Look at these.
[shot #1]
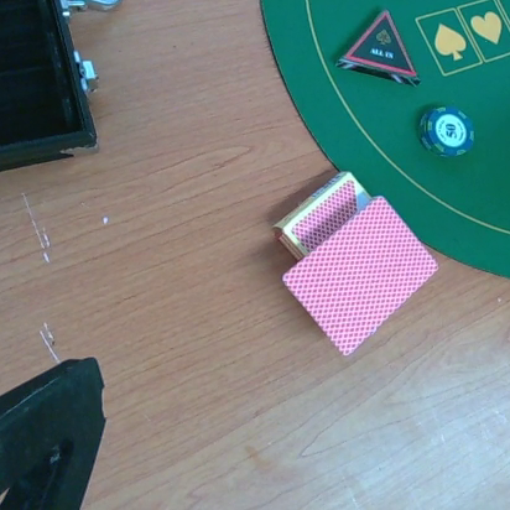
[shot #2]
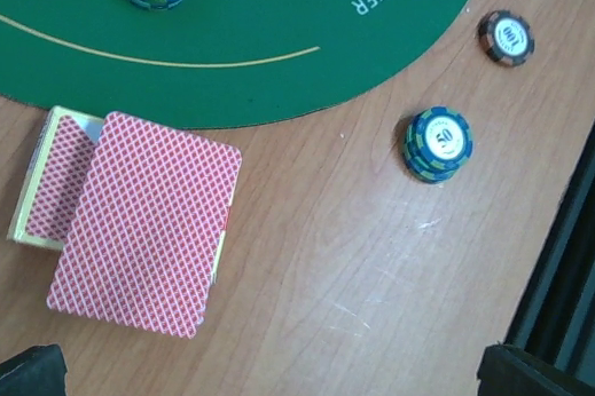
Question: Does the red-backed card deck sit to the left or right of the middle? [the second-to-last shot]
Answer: Right

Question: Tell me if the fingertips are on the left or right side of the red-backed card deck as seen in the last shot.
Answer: Right

